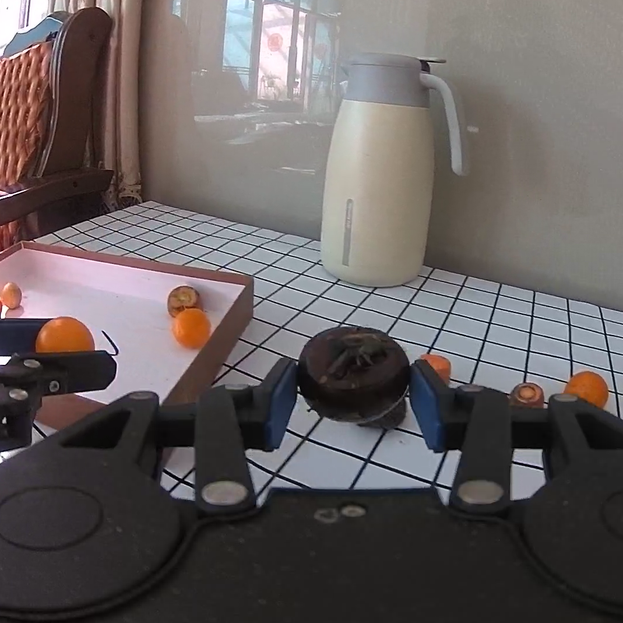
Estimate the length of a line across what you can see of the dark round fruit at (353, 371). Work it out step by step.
Real span ~ 3.4 cm
Opposite edges: (347, 423), (360, 326)
Apparent span = sqrt((360 - 347)**2 + (423 - 326)**2) = 98 px
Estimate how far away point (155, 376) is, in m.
0.325
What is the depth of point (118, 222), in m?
0.661
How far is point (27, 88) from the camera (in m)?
0.650
